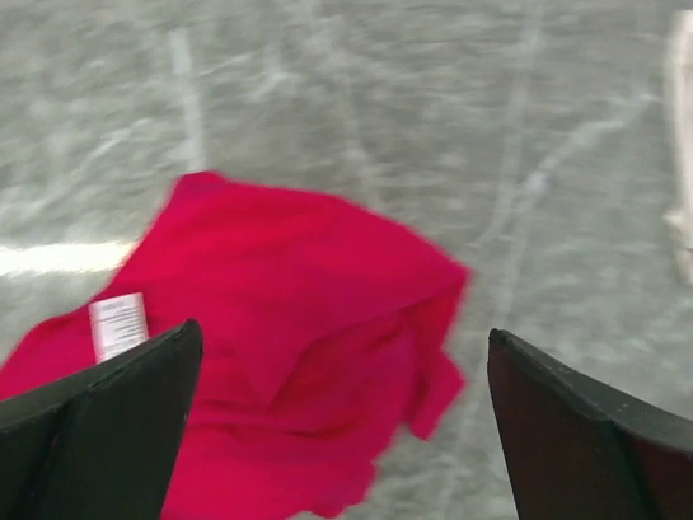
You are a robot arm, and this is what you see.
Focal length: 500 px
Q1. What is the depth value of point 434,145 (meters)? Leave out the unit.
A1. 0.384

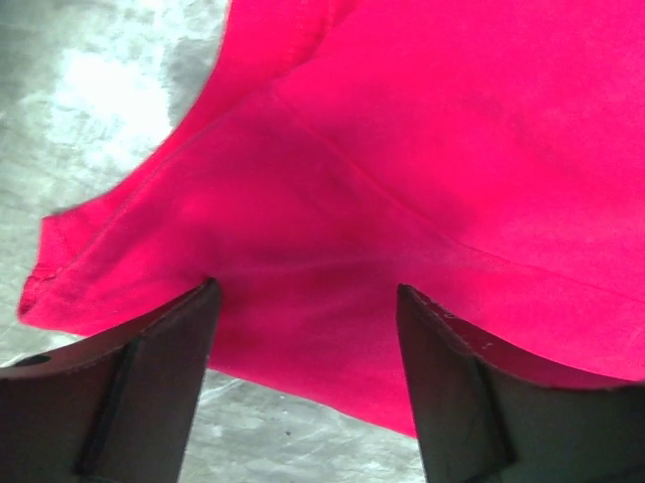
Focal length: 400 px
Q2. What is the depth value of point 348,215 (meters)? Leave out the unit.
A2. 0.139

